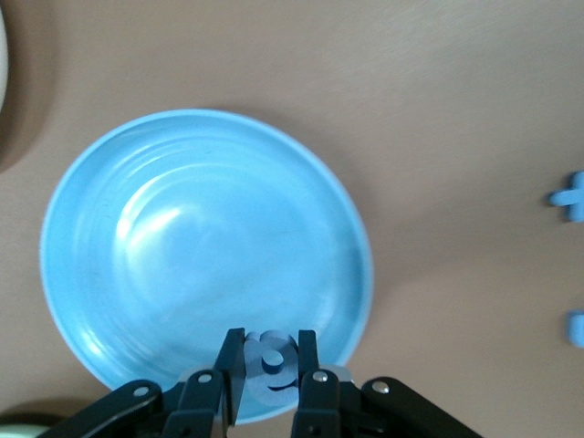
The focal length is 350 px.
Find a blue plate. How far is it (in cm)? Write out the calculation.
Position in the image: (195, 225)
Edges: (41, 267), (361, 222)
Apparent span = sqrt((361 - 41)**2 + (267 - 222)**2) = 323 px
Real span ~ 19.4 cm
Depth = focal length * real span / apparent span = 350 * 19.4 / 323 = 21.0 cm
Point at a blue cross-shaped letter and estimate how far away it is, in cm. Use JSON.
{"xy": [570, 198], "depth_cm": 20.7}
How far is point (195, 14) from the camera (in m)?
0.20
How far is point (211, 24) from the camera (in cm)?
20.5
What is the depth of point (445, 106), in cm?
20.7
